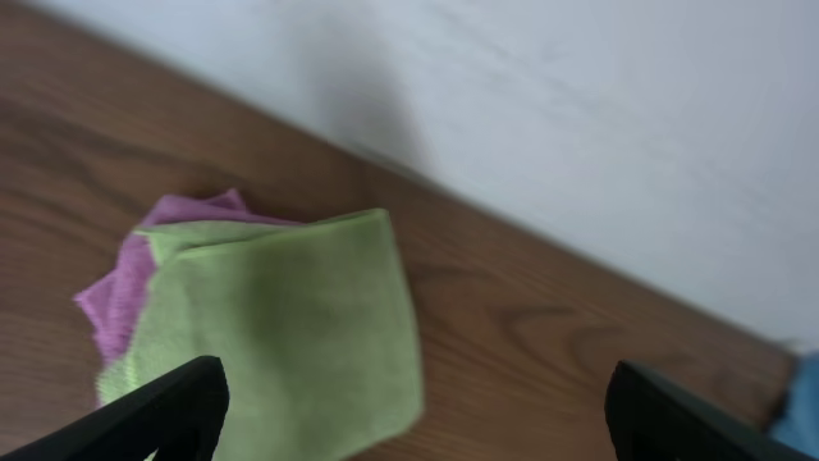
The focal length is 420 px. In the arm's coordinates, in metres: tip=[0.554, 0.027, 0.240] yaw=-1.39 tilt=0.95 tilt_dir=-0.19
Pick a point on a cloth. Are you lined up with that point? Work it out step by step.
Cloth: at (277, 299)
Spot straight below the gripper: (279, 394)
Offset right in the picture ≈ -0.009 m
Offset up in the picture ≈ 0.048 m
Picture right, in the arm's axes = (cos(yaw), sin(yaw)) = (cos(-1.39), sin(-1.39)) = (0.180, -0.984)
Picture up, in the arm's axes = (-sin(yaw), cos(yaw)) = (0.984, 0.180)
Move = offset right × picture right + offset up × picture up = -0.009 × (0.180, -0.984) + 0.048 × (0.984, 0.180) = (0.046, 0.017) m
New position = tip + move = (0.554, 0.027) + (0.046, 0.017) = (0.600, 0.044) m
Distance to move = √(0.046² + 0.017²) = 0.049 m
Lined up (within 0.02 m)? 0.049 ≥ 0.02, so no
